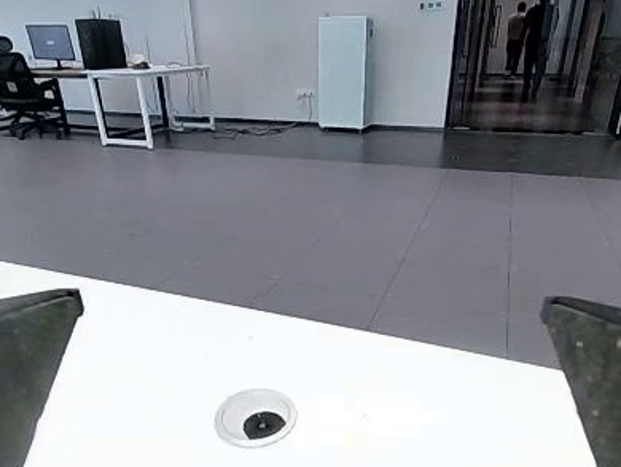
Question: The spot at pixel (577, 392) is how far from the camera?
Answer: Roughly 0.083 m from the viewpoint.

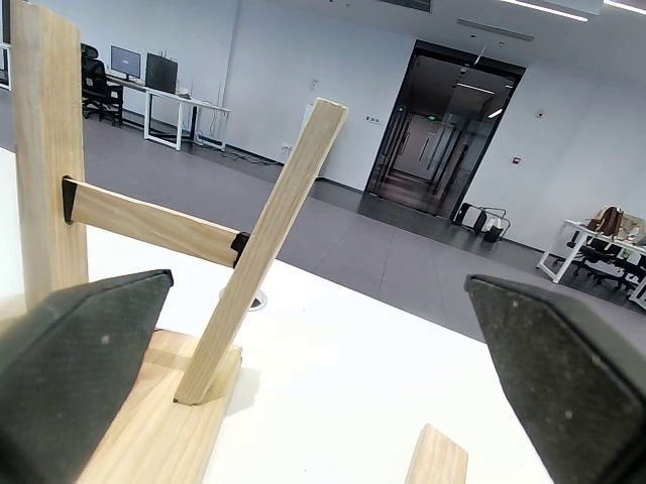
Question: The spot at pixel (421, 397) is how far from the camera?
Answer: Roughly 0.309 m from the viewpoint.

